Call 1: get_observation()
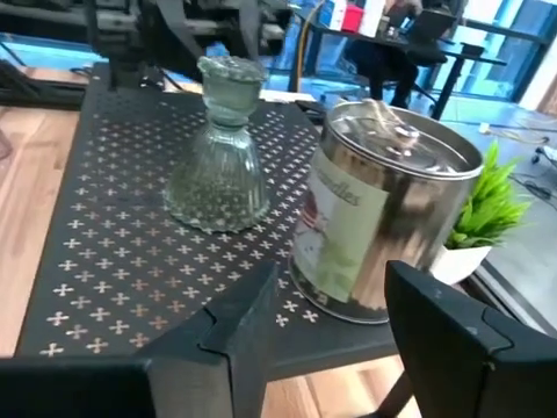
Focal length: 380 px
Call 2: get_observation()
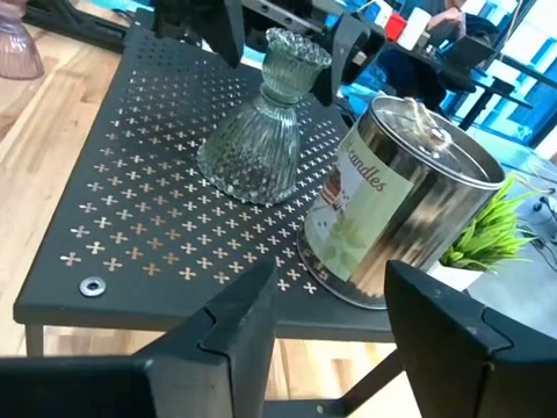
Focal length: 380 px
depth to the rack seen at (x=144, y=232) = 188mm.
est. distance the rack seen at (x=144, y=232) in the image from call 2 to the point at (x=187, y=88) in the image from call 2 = 173mm.
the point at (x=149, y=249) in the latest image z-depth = 182mm.
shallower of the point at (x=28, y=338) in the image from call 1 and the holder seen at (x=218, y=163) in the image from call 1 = The point at (x=28, y=338) in the image from call 1.
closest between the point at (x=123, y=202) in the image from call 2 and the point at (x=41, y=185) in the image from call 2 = The point at (x=123, y=202) in the image from call 2.
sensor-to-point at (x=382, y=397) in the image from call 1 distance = 309mm.
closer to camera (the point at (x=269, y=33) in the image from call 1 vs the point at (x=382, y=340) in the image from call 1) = The point at (x=382, y=340) in the image from call 1.
